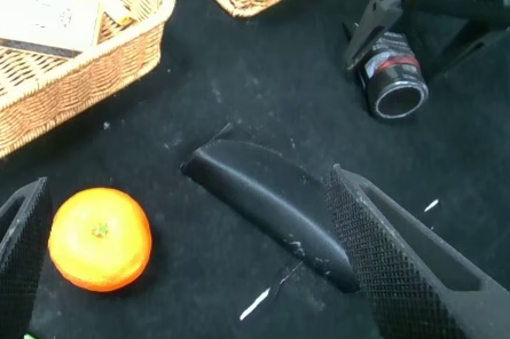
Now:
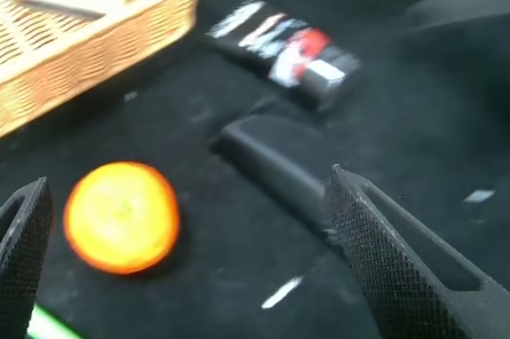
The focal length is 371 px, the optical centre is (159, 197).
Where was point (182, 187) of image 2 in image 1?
[156, 209]
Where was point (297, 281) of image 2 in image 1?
[269, 291]
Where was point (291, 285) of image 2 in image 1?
[264, 296]
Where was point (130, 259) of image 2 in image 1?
[109, 277]
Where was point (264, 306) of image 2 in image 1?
[240, 317]
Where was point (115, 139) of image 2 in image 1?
[92, 166]
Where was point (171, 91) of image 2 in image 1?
[143, 120]
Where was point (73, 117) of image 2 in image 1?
[53, 147]
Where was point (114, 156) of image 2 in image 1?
[90, 183]
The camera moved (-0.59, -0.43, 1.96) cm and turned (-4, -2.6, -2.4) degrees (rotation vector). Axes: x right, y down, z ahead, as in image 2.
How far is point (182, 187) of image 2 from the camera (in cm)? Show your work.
Same point in image 1: (156, 209)
Lens distortion: small
Corrected for the turn = (156, 209) rotated by (4, 2.6, 2.4) degrees = (173, 183)
Parallax in x = 173 - 182 = -9 px, too small to triangulate
Depth by eye ≈ 29.6 cm
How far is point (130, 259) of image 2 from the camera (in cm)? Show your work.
Same point in image 1: (109, 277)
Lens distortion: small
Corrected for the turn = (109, 277) rotated by (4, 2.6, 2.4) degrees = (124, 248)
Parallax in y = 248 - 259 = -11 px
Pixels from centre = 248 - 197 = 51 px
Depth = (focal length * move down - pixels from centre * move ahead) / parallax = (371 * (-0.43) - 51 * 1.96) / (-11) = (-159.53 - 99.96) / (-11) = -259.49 / (-11) = 23.6 cm
